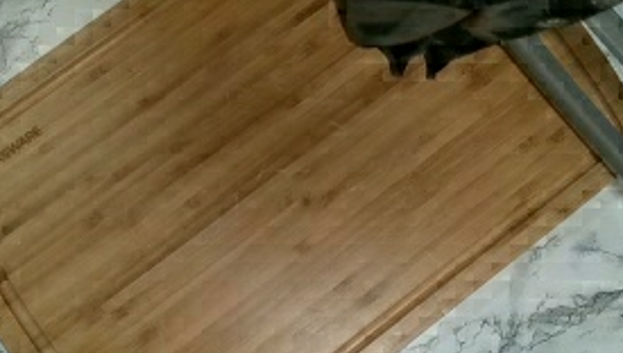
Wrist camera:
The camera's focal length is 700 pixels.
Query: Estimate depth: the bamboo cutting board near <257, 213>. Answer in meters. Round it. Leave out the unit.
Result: 0.45
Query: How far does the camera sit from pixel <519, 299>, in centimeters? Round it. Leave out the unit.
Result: 46
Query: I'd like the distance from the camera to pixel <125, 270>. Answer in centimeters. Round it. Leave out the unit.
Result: 44
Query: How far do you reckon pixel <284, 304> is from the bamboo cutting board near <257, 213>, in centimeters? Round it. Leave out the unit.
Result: 6
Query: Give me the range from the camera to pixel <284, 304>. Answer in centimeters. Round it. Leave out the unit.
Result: 44
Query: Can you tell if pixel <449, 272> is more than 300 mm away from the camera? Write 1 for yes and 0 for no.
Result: 1
